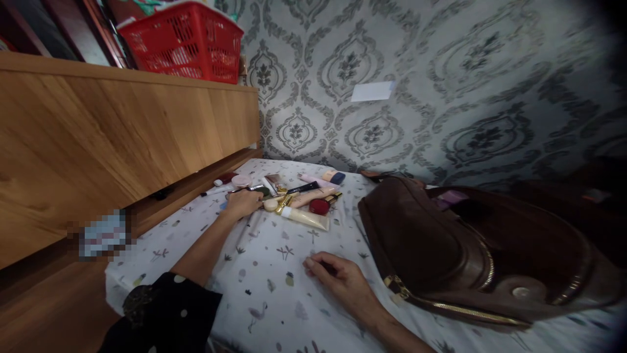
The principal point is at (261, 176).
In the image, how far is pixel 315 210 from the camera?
17.02 inches

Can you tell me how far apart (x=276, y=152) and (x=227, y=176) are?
0.419m

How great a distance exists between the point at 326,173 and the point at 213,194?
42.2 cm

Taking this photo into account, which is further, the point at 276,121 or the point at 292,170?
the point at 276,121

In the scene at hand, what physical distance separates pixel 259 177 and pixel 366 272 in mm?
462

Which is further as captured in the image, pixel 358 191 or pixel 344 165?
pixel 344 165

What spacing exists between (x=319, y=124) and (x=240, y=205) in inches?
26.36

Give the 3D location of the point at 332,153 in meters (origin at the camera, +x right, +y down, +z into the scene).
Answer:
(0.381, -0.162, 0.826)

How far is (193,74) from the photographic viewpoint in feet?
1.677

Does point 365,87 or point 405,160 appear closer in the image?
point 365,87

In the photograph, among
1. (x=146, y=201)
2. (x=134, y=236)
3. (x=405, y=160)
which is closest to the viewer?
(x=134, y=236)

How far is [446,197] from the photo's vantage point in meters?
0.349

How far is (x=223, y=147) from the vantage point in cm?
62.0

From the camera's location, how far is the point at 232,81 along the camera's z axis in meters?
0.593

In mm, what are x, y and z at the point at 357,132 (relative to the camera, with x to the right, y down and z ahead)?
(451, -272, 726)

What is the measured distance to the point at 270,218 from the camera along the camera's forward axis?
16.84 inches

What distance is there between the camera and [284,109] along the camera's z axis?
2.526 feet

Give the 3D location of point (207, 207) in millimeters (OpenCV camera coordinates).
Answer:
(-168, 131, 485)

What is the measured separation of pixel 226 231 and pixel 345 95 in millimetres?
810

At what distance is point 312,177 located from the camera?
0.581 m

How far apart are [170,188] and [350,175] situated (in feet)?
2.253

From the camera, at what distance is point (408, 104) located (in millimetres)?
606

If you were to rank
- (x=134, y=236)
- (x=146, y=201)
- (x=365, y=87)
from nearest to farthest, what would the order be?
(x=134, y=236), (x=146, y=201), (x=365, y=87)
